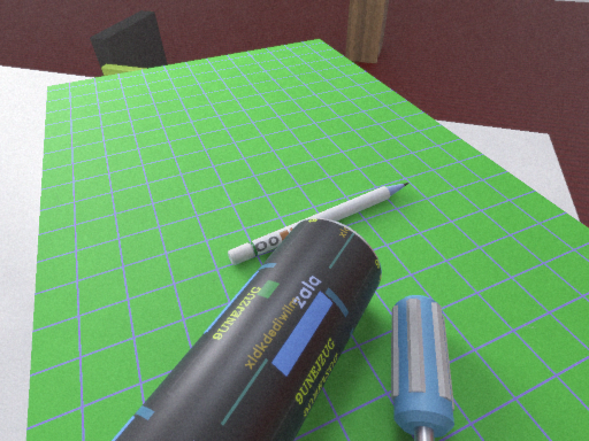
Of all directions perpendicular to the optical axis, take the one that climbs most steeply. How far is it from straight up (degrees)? 44
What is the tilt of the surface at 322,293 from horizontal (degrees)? 28
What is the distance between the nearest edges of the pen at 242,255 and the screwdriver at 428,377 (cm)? 7.4
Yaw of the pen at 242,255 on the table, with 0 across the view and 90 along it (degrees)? 30
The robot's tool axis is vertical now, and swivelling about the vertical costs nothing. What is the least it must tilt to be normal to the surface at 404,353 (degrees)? 54
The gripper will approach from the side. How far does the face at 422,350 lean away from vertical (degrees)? 82
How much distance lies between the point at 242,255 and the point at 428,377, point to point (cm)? 12.0
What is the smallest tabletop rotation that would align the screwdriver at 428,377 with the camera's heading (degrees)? 11
